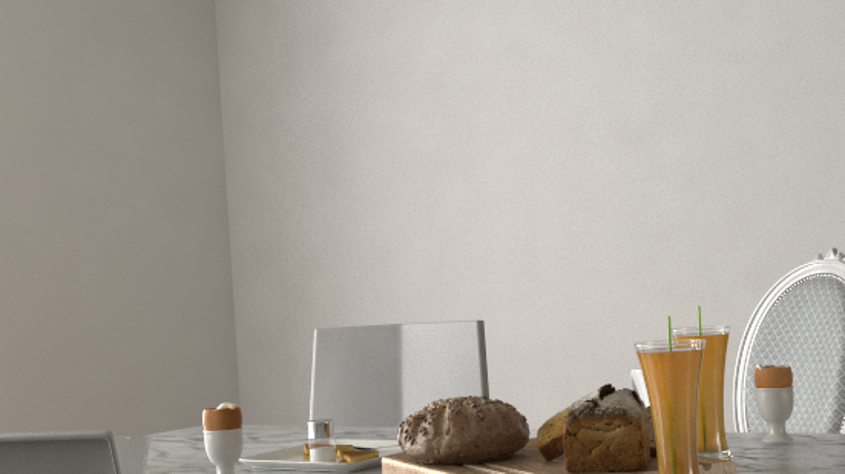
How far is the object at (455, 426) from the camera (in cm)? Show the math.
Edges: (397, 430), (528, 430)
True size: about 15.5 cm
Size in the image = 528 - 397 = 131 px
Focal length: about 1360 px
Depth = focal length * true size / size in the image = 1360 * 15.5 / 131 = 160.9 cm
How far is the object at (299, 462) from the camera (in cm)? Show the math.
Edges: (241, 456), (384, 456)
True size: about 19.8 cm
Size in the image = 384 - 241 = 143 px
Depth = focal length * true size / size in the image = 1360 * 19.8 / 143 = 188.3 cm
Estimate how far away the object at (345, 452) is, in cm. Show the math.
Edges: (302, 451), (378, 456)
True size: about 10.5 cm
Size in the image = sqrt((378 - 302)^2 + (456 - 451)^2) = 76 px
Depth = focal length * true size / size in the image = 1360 * 10.5 / 76 = 187.9 cm
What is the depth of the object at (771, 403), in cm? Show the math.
Edges: (773, 364), (777, 441)
True size: about 10.0 cm
Size in the image = sqrt((777 - 773)^2 + (441 - 364)^2) = 77 px
Depth = focal length * true size / size in the image = 1360 * 10.0 / 77 = 176.6 cm
